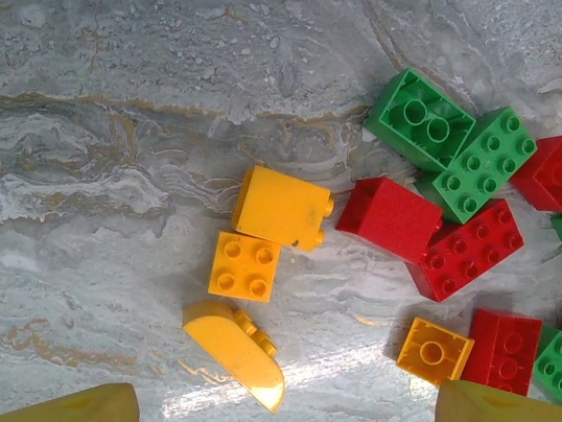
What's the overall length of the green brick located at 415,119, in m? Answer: 0.051 metres
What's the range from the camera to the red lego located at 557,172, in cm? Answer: 23.5 centimetres
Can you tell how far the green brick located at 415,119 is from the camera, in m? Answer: 0.215 metres
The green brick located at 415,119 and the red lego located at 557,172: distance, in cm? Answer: 9.4 centimetres
